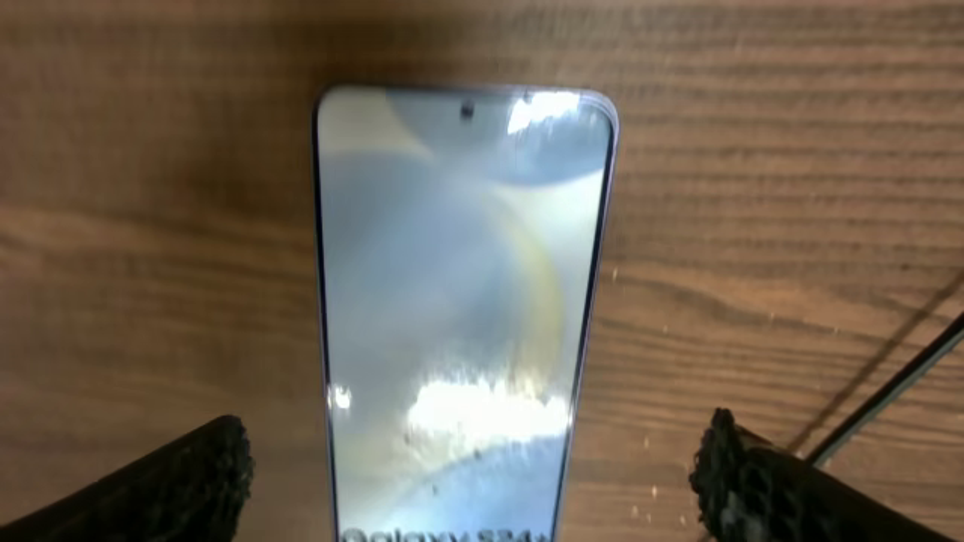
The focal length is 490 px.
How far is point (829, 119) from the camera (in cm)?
13.3
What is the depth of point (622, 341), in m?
0.153
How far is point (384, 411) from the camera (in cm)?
15.6
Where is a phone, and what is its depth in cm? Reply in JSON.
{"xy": [463, 173], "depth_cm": 13.1}
